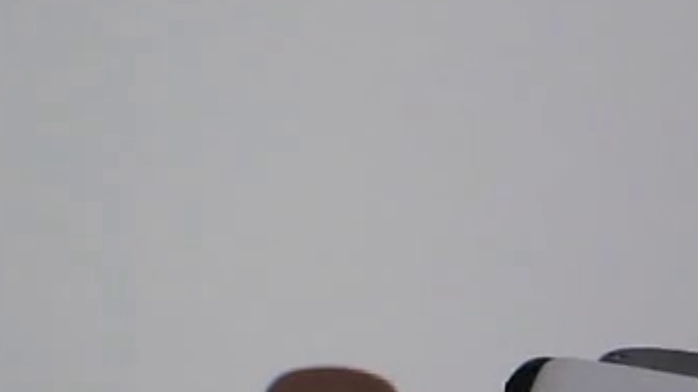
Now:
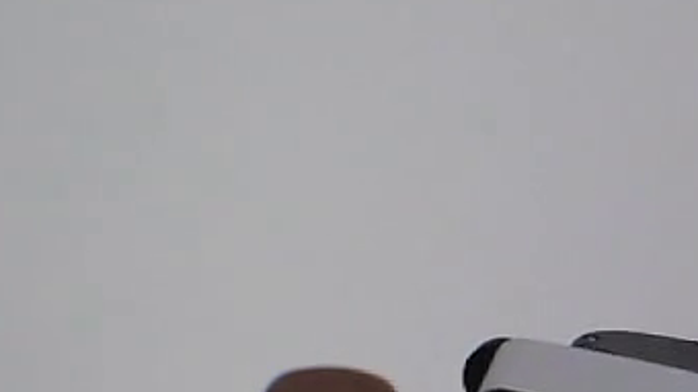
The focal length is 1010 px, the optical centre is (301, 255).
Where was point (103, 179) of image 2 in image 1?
[103, 229]
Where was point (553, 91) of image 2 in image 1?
[531, 110]
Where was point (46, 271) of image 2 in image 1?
[54, 323]
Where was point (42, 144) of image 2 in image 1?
[41, 200]
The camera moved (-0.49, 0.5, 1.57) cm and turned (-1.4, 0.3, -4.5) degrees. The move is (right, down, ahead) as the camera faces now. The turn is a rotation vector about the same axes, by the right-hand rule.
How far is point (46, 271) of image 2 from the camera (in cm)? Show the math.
Same point in image 1: (54, 323)
Lens distortion: small
With the camera's turn undone = (54, 323) rotated by (1.4, -0.3, 4.5) degrees = (45, 279)
Shift in y = 279 - 271 = 8 px, too small to triangulate
Depth by eye ≈ 71.7 cm
